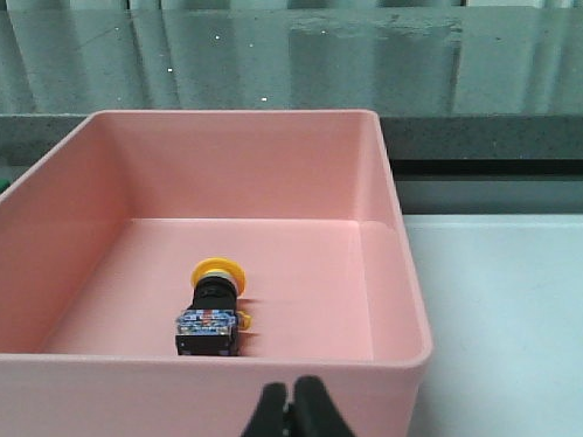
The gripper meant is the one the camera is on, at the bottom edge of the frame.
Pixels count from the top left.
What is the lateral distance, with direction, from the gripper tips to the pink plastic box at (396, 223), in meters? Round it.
0.05 right

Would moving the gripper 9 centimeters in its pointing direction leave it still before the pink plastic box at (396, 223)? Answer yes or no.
Yes.

